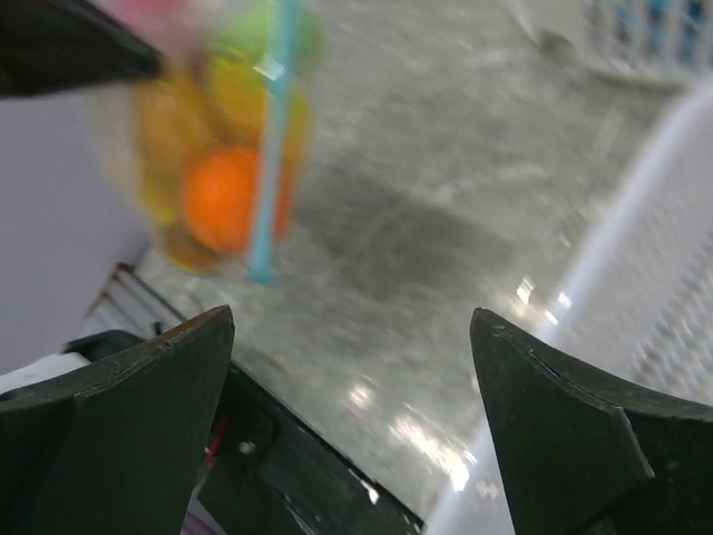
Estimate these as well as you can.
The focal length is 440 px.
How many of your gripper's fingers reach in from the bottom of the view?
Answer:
Two gripper fingers are visible.
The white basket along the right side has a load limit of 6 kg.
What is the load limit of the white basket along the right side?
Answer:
6 kg
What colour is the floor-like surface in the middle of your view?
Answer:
Grey
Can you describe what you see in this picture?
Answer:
A blurry close-up shows two dark gripper fingers above a mottled grey surface, with orange, yellow and green round items at the upper left, a black container at the lower left and white perforated baskets on the right.
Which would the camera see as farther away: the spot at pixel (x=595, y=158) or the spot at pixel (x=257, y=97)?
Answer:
The spot at pixel (x=595, y=158).
